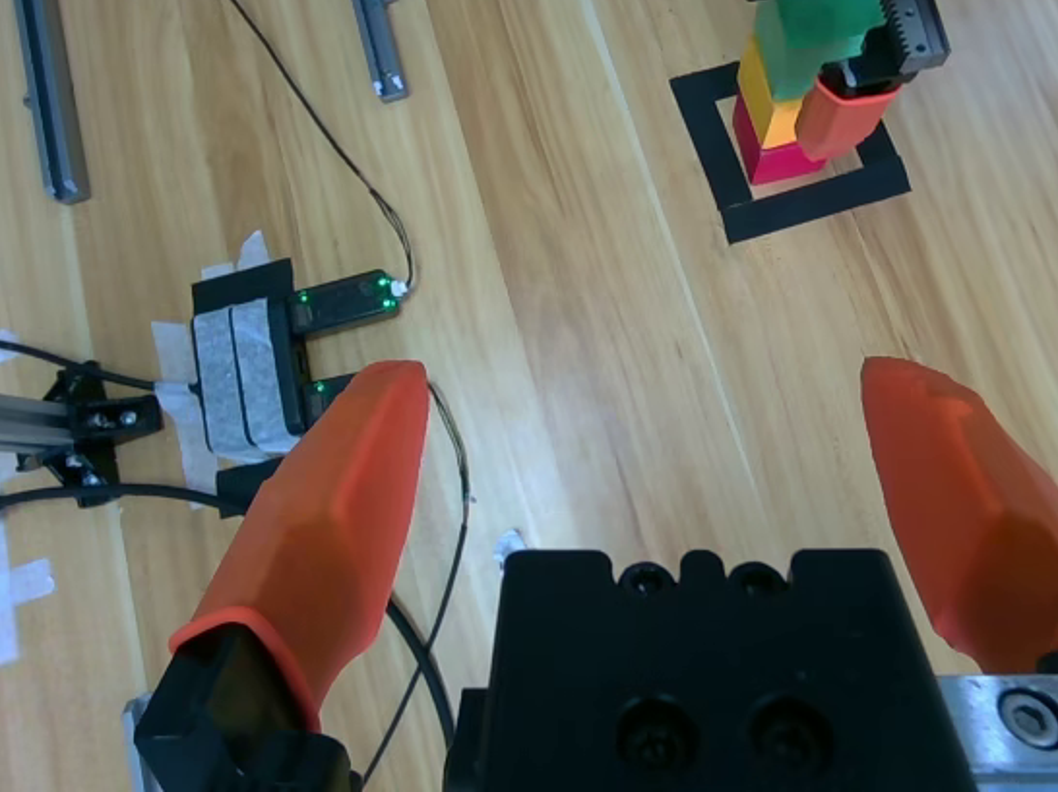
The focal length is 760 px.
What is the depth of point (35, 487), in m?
0.389
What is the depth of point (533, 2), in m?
0.436
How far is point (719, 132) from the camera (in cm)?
41.5
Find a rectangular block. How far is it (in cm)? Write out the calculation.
Location: (774, 115)
Edge pixels: (750, 40), (788, 142)
Span in pixels = √((788 − 750)² + (142 − 40)²) = 109 px
Physical span ≈ 5.1 cm
Depth = focal length × physical span / span in pixels = 760 × 5.1 / 109 = 35.6 cm
